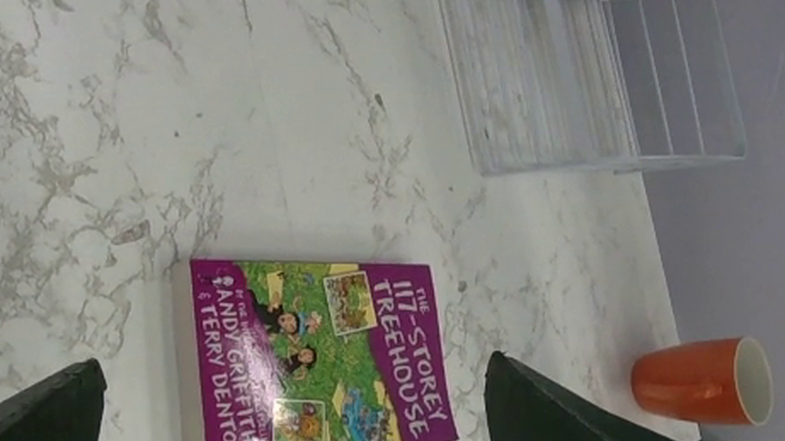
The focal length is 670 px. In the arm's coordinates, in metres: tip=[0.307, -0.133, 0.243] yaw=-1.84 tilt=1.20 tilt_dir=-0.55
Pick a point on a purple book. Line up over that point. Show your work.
Purple book: at (312, 360)
Going straight down, the gripper lands at: (32, 411)
Offset right in the image ≈ 0.160 m
Offset up in the image ≈ 0.035 m
Image right, in the arm's axes = (cos(yaw), sin(yaw)) = (cos(-1.84), sin(-1.84)) = (-0.266, -0.964)
Image up, in the arm's axes = (-sin(yaw), cos(yaw)) = (0.964, -0.266)
Move = offset right × image right + offset up × image up = 0.160 × (-0.266, -0.964) + 0.035 × (0.964, -0.266) = (-0.009, -0.164) m
Target = tip + move = (0.307, -0.133) + (-0.009, -0.164) = (0.298, -0.297) m
Distance to move = √((-0.009)² + (-0.164)²) = 0.164 m
Lined up already (within 0.02 m)? 0.164 ≥ 0.02, so no
